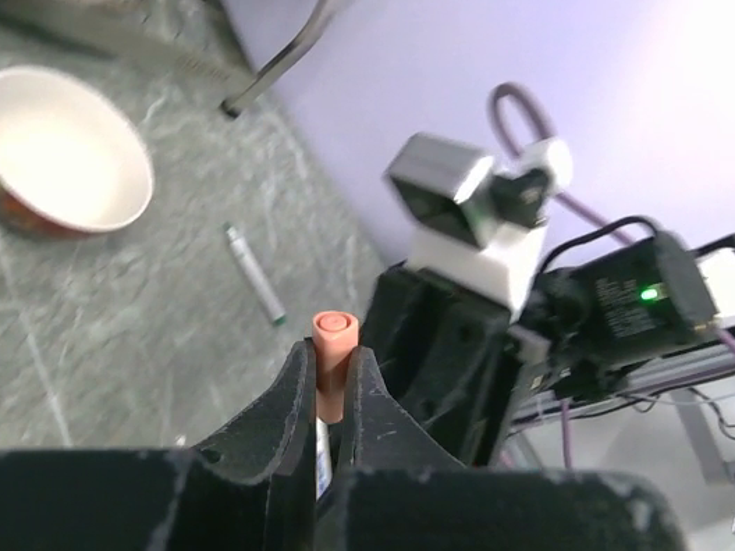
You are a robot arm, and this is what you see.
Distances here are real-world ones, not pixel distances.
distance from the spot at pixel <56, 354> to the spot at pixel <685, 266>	0.372 metres.
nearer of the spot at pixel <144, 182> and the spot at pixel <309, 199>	The spot at pixel <144, 182>.
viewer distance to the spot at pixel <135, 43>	0.454 metres.
